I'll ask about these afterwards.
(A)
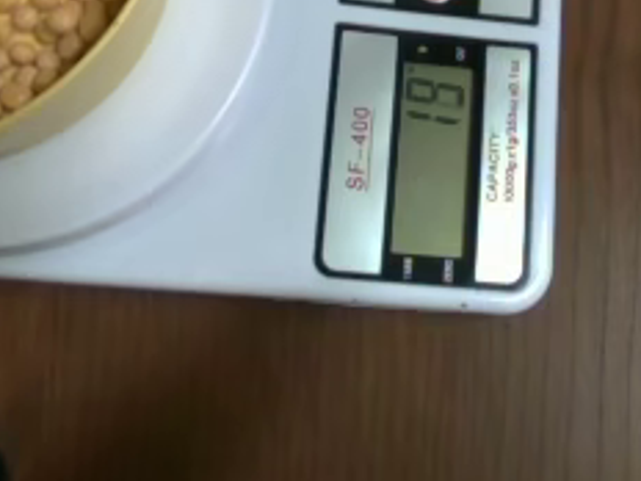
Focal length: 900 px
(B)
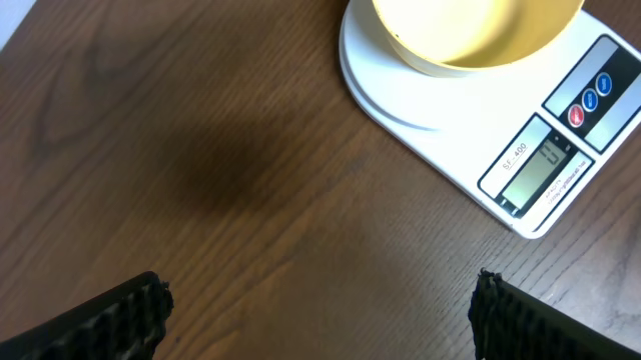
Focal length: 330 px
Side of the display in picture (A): right.
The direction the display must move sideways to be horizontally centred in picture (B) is left.
